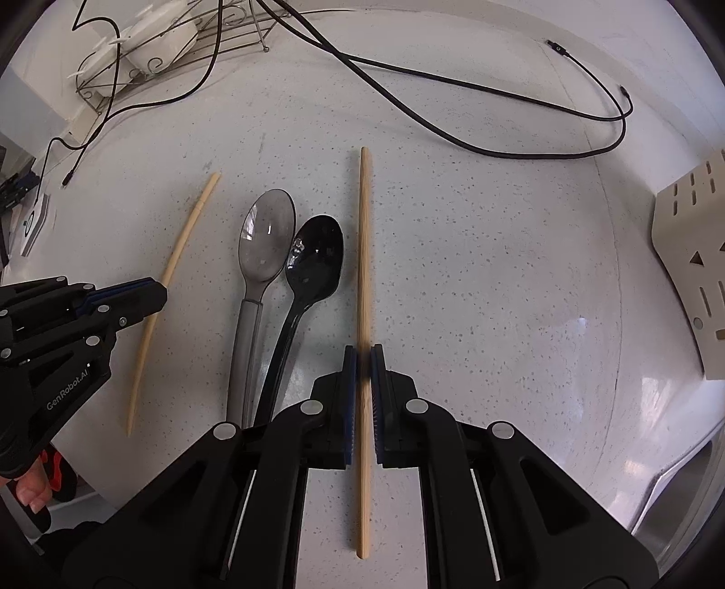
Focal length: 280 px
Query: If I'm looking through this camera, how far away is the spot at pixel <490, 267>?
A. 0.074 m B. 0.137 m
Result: B
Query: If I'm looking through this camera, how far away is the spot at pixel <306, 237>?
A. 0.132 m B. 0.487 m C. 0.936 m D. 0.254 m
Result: A
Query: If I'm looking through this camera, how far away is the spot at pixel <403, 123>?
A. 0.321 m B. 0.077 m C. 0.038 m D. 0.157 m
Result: D
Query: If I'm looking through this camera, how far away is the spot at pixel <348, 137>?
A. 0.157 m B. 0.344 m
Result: A
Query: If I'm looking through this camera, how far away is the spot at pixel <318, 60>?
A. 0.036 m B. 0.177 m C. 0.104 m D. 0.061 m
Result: B
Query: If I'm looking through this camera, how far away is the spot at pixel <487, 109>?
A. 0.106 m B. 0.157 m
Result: B
